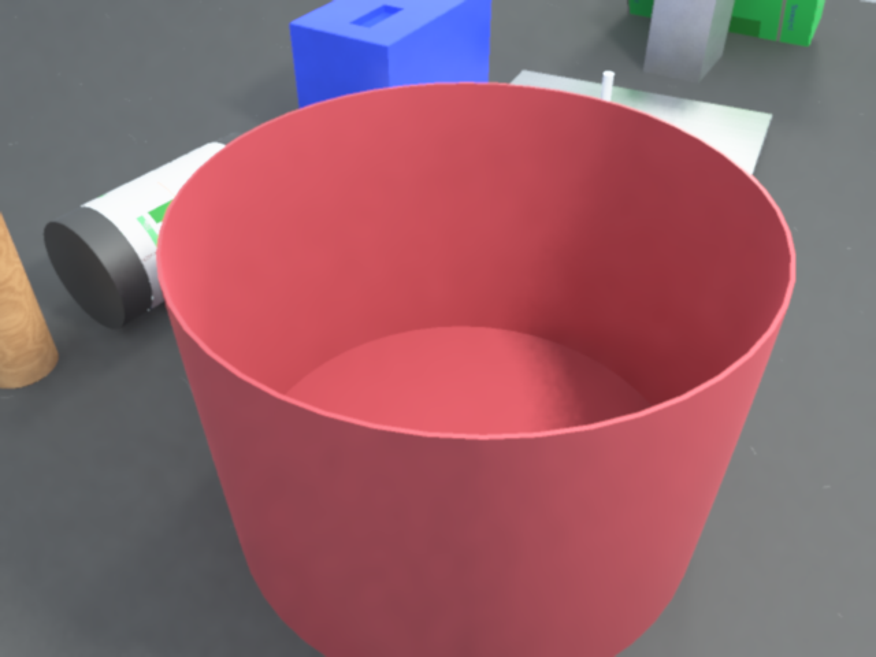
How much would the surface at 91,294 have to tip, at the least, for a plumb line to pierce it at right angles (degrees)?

around 90°

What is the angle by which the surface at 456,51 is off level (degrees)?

around 90°

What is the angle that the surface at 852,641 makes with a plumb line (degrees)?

around 90°

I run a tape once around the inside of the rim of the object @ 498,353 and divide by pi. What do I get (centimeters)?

around 17 centimetres

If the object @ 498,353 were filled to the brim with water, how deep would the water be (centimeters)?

around 11 centimetres

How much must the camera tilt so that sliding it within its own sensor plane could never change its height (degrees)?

around 50°

